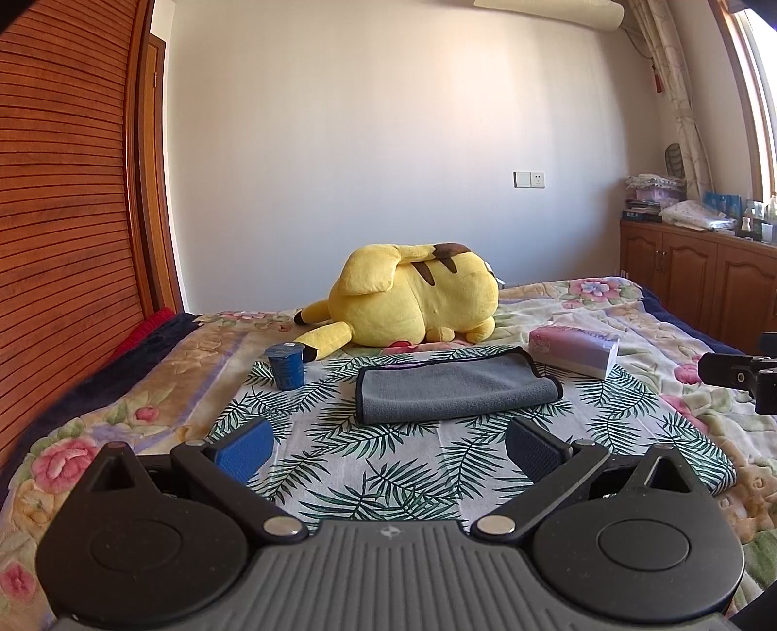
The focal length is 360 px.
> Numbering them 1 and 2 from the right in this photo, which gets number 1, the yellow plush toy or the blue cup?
The yellow plush toy.
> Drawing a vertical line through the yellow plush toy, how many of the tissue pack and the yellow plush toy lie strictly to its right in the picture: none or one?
One.
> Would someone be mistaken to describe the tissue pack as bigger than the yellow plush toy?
Yes.
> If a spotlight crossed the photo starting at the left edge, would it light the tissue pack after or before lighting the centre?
After.
